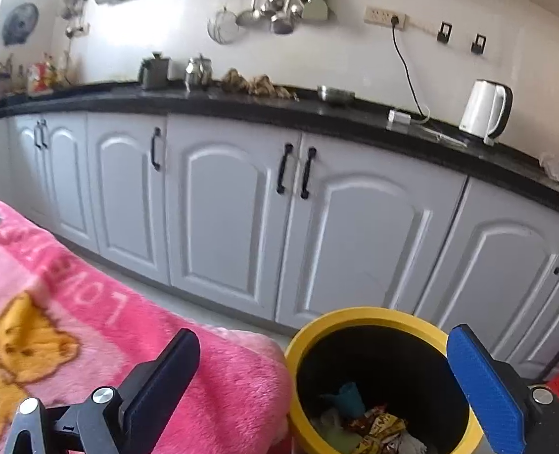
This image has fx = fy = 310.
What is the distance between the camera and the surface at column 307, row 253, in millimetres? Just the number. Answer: 805
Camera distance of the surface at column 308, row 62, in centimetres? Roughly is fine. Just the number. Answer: 111
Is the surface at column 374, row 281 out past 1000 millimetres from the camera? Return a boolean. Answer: false
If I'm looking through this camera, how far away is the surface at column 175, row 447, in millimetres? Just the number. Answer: 180
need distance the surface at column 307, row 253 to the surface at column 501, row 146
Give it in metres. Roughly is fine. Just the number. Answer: 0.88
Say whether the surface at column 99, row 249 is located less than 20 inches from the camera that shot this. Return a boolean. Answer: false
